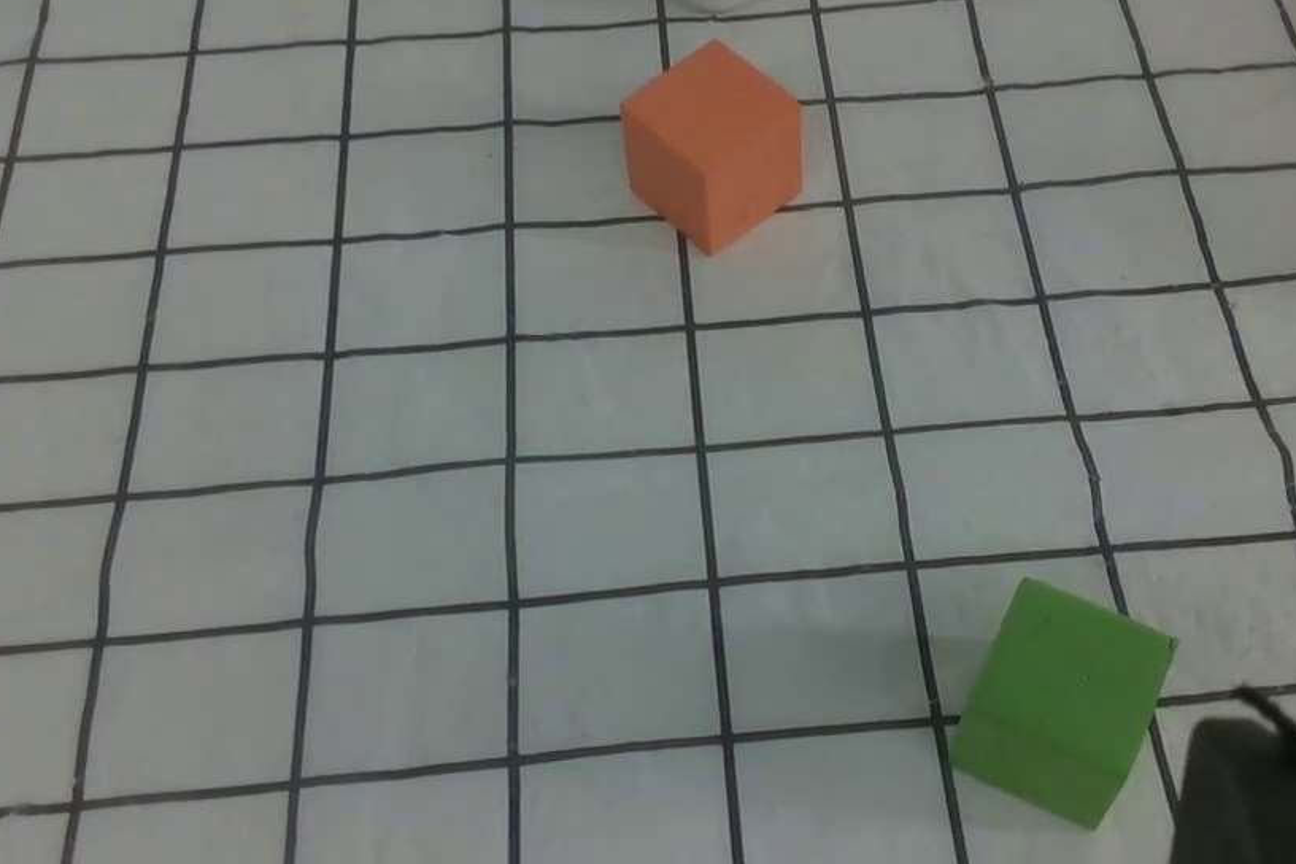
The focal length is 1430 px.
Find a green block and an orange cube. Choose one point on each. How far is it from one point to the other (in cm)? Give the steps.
Green block: at (1056, 717), depth ≈ 28.9 cm
Orange cube: at (710, 121), depth ≈ 37.9 cm
Difference in the image plane ≈ 15.8 cm
Depth difference = 37.9 − 28.9 = 9.0 cm
Total distance = √(difference in the image plane² + depth difference²) = √(15.8² + 9.0²) = 18.2 cm
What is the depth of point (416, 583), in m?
0.344
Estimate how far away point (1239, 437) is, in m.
0.366
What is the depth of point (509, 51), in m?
0.444
